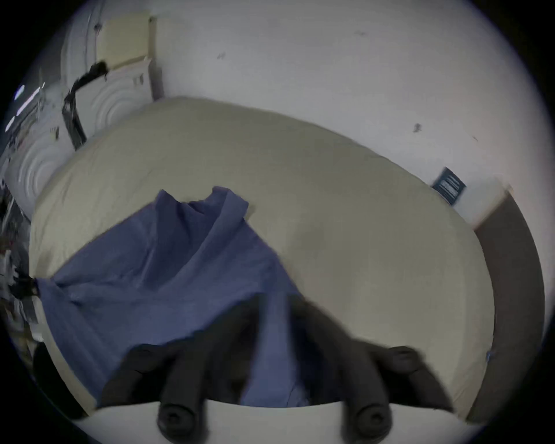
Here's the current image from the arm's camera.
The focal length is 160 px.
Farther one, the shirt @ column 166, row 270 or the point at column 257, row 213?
The point at column 257, row 213.
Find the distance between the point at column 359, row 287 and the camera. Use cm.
21.1 centimeters.
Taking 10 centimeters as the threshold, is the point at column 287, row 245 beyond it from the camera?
Yes.
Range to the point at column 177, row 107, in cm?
57.7 centimeters.
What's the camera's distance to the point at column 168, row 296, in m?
0.165 meters.
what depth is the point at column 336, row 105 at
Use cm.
53.8 centimeters.
